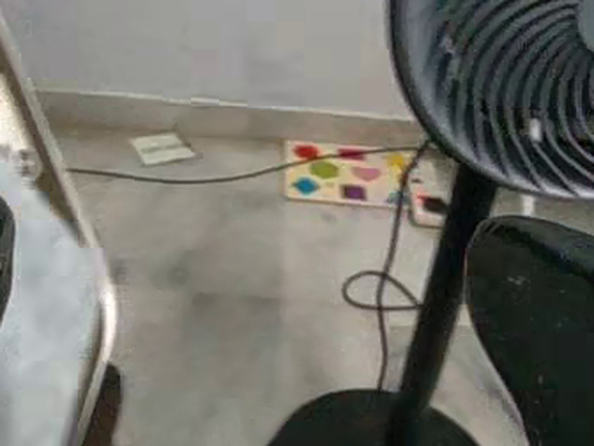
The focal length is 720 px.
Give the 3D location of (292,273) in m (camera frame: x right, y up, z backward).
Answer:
(-0.011, -0.083, -1.212)

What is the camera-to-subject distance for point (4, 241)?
0.315 ft

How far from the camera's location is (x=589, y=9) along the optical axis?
17.02 inches

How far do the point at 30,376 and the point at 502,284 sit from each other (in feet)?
0.537

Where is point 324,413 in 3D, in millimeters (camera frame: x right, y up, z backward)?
(32, -250, -981)

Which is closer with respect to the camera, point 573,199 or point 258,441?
point 573,199

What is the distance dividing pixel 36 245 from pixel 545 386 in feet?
0.623

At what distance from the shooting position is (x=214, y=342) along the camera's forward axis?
1.075 meters

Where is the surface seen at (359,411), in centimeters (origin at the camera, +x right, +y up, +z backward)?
(7.9, -24.9, -99.0)

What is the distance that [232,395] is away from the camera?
1.010 m

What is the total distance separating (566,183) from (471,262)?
16.08 inches

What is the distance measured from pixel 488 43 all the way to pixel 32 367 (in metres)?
0.346

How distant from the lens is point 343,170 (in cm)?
145.1

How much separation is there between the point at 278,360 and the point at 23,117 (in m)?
0.792

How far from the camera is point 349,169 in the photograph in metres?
1.453

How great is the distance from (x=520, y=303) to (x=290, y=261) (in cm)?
114.1

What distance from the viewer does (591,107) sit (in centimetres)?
46.8

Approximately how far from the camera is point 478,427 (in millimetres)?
1020

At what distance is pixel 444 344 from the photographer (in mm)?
759
